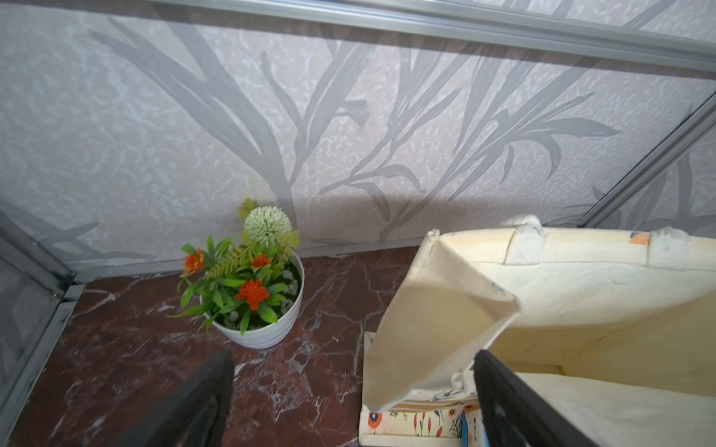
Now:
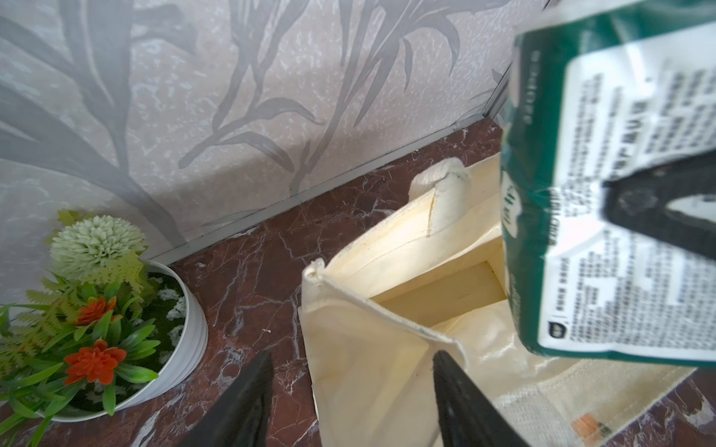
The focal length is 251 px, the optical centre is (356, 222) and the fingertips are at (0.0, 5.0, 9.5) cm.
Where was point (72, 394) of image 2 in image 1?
[237, 306]
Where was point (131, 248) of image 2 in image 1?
[285, 232]
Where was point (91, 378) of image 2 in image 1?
[248, 301]
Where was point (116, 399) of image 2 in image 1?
[247, 326]
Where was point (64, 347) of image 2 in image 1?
[243, 275]
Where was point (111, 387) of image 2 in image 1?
[248, 316]
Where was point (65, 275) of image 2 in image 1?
[250, 234]
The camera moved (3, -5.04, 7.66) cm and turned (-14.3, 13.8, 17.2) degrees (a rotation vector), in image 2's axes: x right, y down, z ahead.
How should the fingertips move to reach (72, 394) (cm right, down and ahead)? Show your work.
Same point in image 1: (237, 306)
Lens distortion: small
Without the rotation = (237, 306) rotated by (14.3, -13.8, -17.2) degrees = (190, 290)
Disparity in x = 190 - 72 = 118 px
Pixels from centre = 190 - 356 = -166 px
Depth = (focal length * move right - pixels from centre * move ahead) / disparity = (251 * 3 - (-166) * 7.66) / 118 = (753 - (-1271.56)) / 118 = 2024.56 / 118 = 17.2 cm
Right of the camera ≈ -19.5 cm
Down from the camera ≈ 11.2 cm
From the fingertips = (right, down, depth) - fingertips = (-19.5, 11.2, 17.2) - (0.0, 5.0, 9.5) = (-19.5, 6.2, 7.7) cm
Between the fingers? no
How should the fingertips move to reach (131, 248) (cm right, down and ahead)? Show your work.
Same point in image 1: (285, 232)
Lens distortion: small
Without the rotation = (285, 232) rotated by (14.3, -13.8, -17.2) degrees = (210, 200)
Disparity in x = 210 - 131 = 79 px
Pixels from centre = 210 - 356 = -146 px
Depth = (focal length * move right - pixels from centre * move ahead) / disparity = (251 * 3 - (-146) * 7.66) / 79 = (753 - (-1118.36)) / 79 = 1871.36 / 79 = 23.7 cm
Right of the camera ≈ -21.3 cm
Down from the camera ≈ 2.3 cm
From the fingertips = (right, down, depth) - fingertips = (-21.3, 2.3, 23.7) - (0.0, 5.0, 9.5) = (-21.3, -2.7, 14.2) cm
Between the fingers? no
